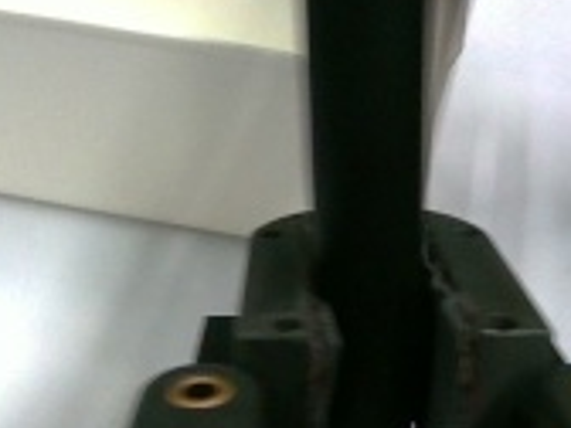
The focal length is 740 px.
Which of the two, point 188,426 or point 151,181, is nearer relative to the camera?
point 188,426

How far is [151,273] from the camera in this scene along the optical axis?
0.279 m

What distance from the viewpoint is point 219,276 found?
280mm

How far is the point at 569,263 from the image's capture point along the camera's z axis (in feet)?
0.962

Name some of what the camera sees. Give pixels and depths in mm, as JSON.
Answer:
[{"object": "case", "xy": [372, 151], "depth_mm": 81}, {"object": "white bin", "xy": [49, 120], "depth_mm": 258}]

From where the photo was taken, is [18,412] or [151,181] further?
[151,181]

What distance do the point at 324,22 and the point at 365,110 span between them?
0.010 m

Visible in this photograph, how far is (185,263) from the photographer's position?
11.17 inches

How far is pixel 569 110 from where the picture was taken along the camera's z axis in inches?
14.17

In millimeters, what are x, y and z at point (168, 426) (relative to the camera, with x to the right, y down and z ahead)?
(-11, 20, 67)

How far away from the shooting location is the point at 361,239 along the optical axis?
0.085 m

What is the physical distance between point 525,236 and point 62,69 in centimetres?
18.9

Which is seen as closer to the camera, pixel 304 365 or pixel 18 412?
pixel 304 365

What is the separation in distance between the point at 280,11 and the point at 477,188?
11.2 centimetres

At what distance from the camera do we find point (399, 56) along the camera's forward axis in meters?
0.076

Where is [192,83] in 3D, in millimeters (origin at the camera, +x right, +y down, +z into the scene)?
(-29, -40, 232)

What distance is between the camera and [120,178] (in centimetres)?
27.4

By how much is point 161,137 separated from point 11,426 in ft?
0.350
